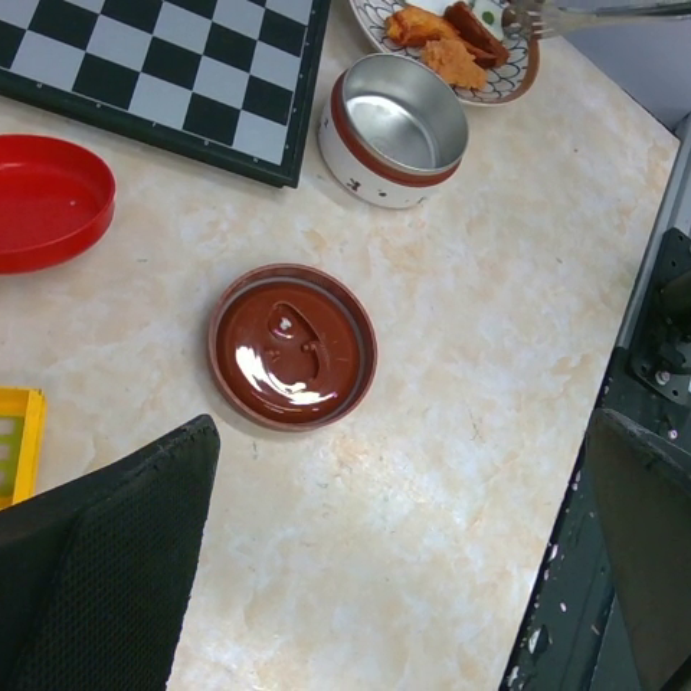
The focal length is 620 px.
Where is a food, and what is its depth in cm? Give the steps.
Location: (448, 58)
Endpoints: (432, 41), (479, 88)
Apparent size = √((479 − 432)² + (88 − 41)²) = 66 px
Actual size ≈ 5.9 cm
Distance from the camera = focal length × actual size ÷ apparent size = 620 × 5.9 ÷ 66 = 55.4 cm
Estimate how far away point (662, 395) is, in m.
0.57
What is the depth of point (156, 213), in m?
0.42
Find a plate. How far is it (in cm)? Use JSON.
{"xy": [511, 78], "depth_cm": 60.3}
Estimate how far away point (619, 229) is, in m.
0.64
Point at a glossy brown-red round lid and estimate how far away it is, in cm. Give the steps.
Location: (287, 339)
Endpoints: (273, 276), (307, 423)
Apparent size = √((307 − 273)² + (423 − 276)²) = 151 px
Actual size ≈ 10.6 cm
Distance from the camera = focal length × actual size ÷ apparent size = 620 × 10.6 ÷ 151 = 43.5 cm
